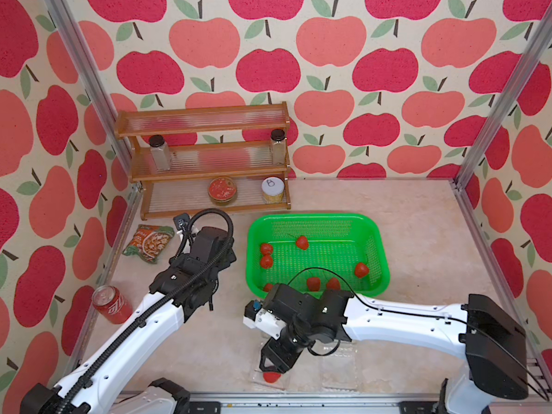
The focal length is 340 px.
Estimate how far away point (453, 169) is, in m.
1.238
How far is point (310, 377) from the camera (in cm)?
81.2
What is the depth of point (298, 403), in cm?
79.0
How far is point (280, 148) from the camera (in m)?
1.020
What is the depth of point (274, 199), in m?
1.132
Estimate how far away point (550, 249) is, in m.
0.863
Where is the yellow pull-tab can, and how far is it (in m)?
(273, 188), 1.125 m
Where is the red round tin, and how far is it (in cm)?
(221, 191), 114.0 cm
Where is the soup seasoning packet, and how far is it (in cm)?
(149, 242), 104.2 cm
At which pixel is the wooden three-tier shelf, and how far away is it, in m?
(209, 159), 1.184 m
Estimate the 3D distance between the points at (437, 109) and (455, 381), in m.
0.792
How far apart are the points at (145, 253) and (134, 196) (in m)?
0.330
